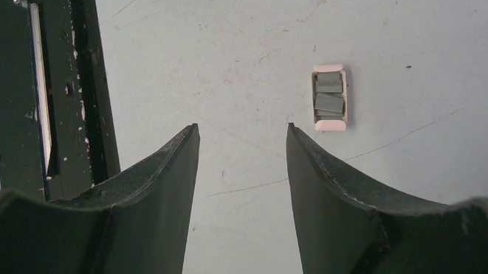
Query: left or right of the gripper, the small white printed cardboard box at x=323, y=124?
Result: Looks like right.
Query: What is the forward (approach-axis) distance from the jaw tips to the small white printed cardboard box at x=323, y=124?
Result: About 9.0 cm along the axis.
